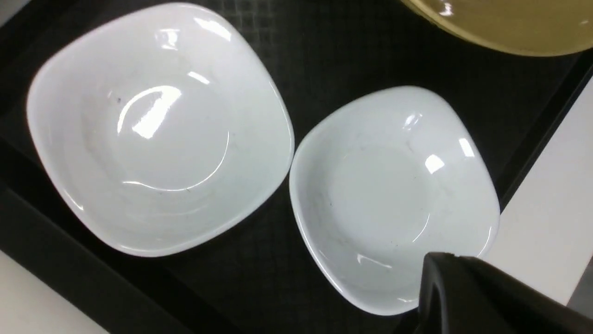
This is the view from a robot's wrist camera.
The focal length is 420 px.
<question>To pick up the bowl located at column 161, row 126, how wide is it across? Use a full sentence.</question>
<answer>Edge to edge, the bowl located at column 161, row 126 spans 128 millimeters.</answer>
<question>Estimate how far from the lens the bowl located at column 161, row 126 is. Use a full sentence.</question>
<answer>The picture puts the bowl located at column 161, row 126 at a depth of 242 millimeters.</answer>
